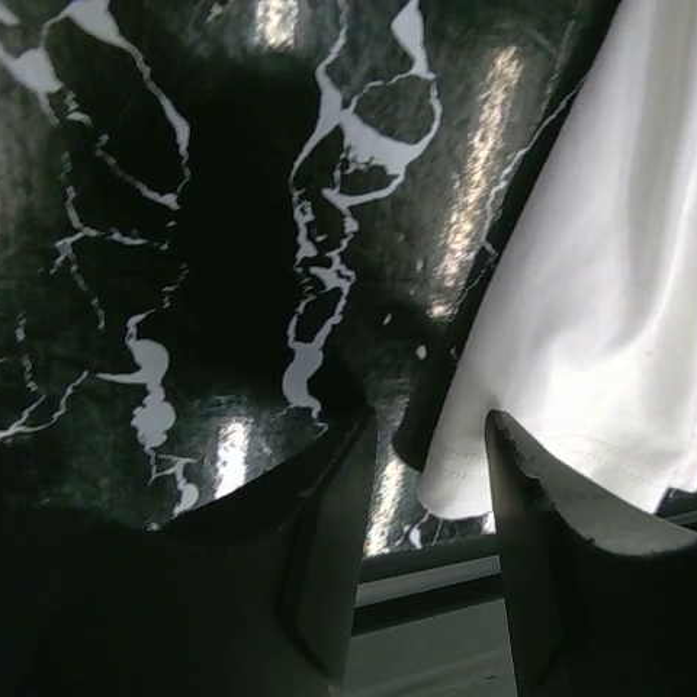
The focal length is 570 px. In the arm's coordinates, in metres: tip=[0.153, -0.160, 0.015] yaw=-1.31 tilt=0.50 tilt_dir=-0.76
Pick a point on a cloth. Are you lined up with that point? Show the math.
Cloth: pixel (689, 308)
Spot straight below the gripper: (412, 404)
Gap right in the picture ≈ 0.071 m
Gap up in the picture ≈ 0.026 m
Picture right, in the arm's axes = (cos(yaw), sin(yaw)) = (cos(-1.31), sin(-1.31)) = (0.258, -0.966)
Picture up, in the arm's axes = (-sin(yaw), cos(yaw)) = (0.966, 0.258)
Move = gap right × picture right + gap up × picture up = 0.071 × (0.258, -0.966) + 0.026 × (0.966, 0.258) = (0.043, -0.062) m
New position = tip + move = (0.153, -0.160) + (0.043, -0.062) = (0.196, -0.222) m
Length of the move = √(0.043² + (-0.062)²) = 0.075 m
Lined up (within 0.02 m)? 0.075 ≥ 0.02, so no
